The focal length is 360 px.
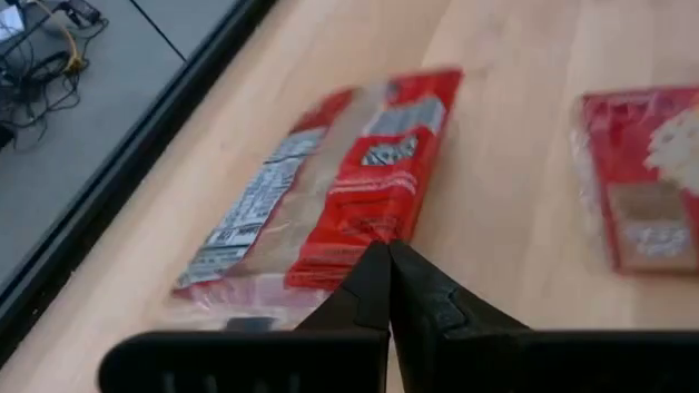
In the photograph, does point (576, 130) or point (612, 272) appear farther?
point (576, 130)

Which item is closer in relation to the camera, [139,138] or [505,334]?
[505,334]

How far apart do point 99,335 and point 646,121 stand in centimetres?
32.2

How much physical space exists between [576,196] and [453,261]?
0.07 m

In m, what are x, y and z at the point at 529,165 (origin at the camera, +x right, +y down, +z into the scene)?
(0.101, -0.018, 0.201)

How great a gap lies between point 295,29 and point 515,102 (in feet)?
0.63

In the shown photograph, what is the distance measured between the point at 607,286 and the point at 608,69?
0.466ft

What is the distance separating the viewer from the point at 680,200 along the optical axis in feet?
0.54

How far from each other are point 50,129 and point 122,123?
16.46 inches

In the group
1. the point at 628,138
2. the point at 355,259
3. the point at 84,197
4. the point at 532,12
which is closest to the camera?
the point at 355,259

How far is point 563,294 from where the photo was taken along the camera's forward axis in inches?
6.48

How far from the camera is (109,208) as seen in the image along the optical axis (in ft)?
0.81

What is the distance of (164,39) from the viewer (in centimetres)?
197.8

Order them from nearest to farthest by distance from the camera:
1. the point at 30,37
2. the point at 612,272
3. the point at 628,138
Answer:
the point at 612,272 → the point at 628,138 → the point at 30,37

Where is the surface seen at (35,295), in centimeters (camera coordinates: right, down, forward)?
(-18.9, 6.0, 21.7)

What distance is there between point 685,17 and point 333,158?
0.816 feet

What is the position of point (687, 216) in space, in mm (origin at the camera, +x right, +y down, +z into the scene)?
(153, 9, 159)

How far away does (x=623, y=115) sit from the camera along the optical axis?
0.628ft

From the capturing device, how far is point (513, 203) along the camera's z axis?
19.2 centimetres

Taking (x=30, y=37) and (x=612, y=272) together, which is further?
(x=30, y=37)

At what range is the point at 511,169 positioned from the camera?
20.2 cm

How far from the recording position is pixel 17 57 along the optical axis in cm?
200.5

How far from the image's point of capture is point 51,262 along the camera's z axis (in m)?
0.22
